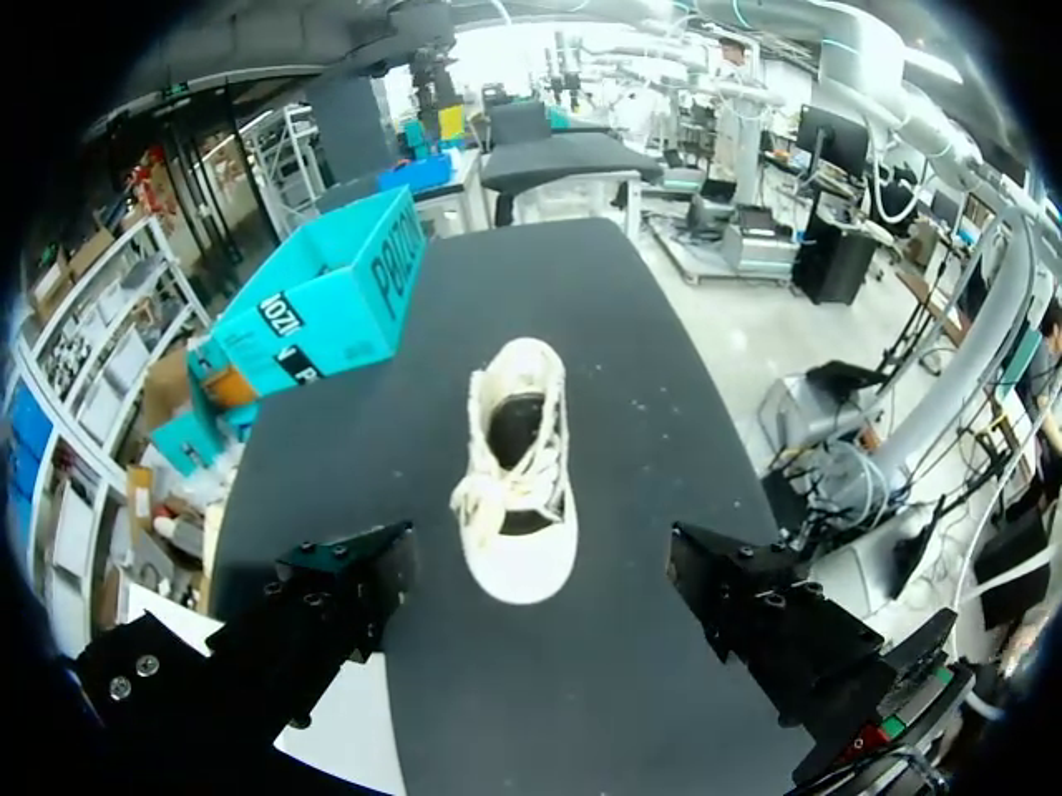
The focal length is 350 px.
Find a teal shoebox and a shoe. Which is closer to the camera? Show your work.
Teal shoebox: pixel (319, 314), depth: about 37.8 cm
Shoe: pixel (515, 506), depth: about 24.7 cm
Comparison: 24.7 < 37.8
Closer: shoe
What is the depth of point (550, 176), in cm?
109.3
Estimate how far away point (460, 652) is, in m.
0.237
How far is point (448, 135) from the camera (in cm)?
148.7
